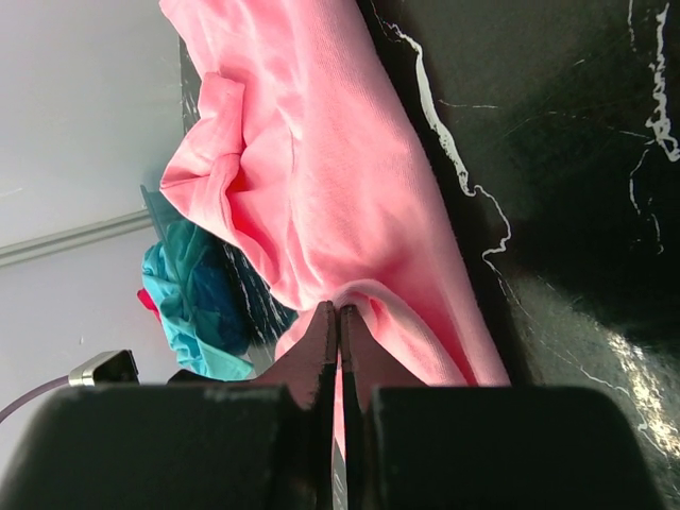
Between the spot at pixel x=122, y=264 and the spot at pixel x=403, y=37, the greater distance from the camera belongs to the spot at pixel x=122, y=264.
The distance between the lens and the spot at pixel x=647, y=179 is 0.09 m.
Taking depth into account, the spot at pixel x=221, y=221 and the spot at pixel x=447, y=255 are 0.14 m apart.
From the camera, the spot at pixel x=221, y=221 is more distant than the spot at pixel x=187, y=436 by 0.20 m.
